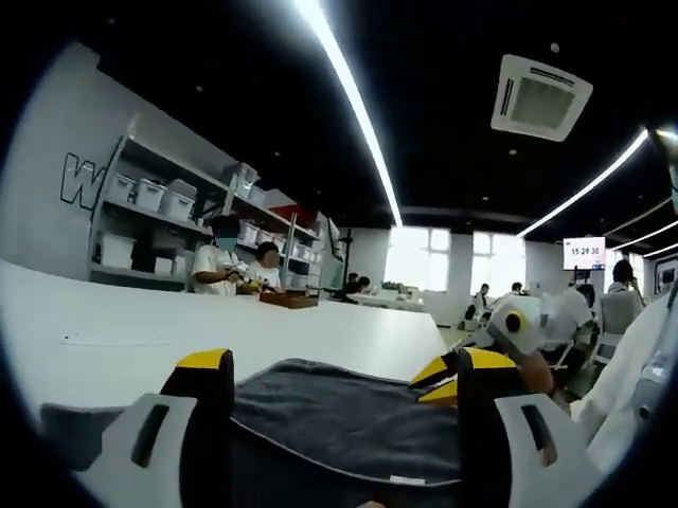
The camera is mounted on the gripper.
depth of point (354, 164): 3295 mm
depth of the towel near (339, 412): 244 mm
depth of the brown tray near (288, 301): 1191 mm
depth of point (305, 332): 680 mm
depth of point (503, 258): 4845 mm
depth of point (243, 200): 2633 mm
